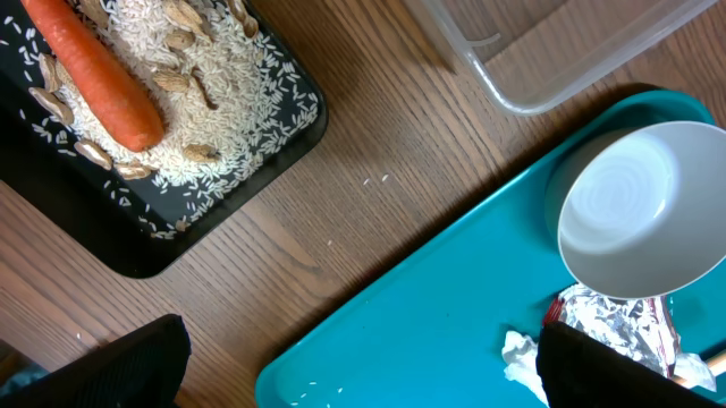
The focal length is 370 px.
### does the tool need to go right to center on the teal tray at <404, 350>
yes

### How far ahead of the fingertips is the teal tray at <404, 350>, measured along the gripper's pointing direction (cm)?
16.0 centimeters.

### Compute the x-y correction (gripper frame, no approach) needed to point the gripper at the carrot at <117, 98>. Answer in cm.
In gripper coordinates, pointing the fingers straight at the carrot at <117, 98> calls for a shift of 14.5 centimeters left and 3.4 centimeters up.

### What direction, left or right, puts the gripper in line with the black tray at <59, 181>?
Left for the black tray at <59, 181>.

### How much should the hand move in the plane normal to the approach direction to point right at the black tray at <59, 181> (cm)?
It's 20.6 centimeters left and 2.2 centimeters down in the gripper's frame.

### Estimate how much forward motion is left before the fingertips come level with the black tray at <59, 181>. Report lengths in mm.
156 millimeters along the approach axis.

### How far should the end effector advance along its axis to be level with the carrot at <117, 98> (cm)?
14.9 centimeters or so.

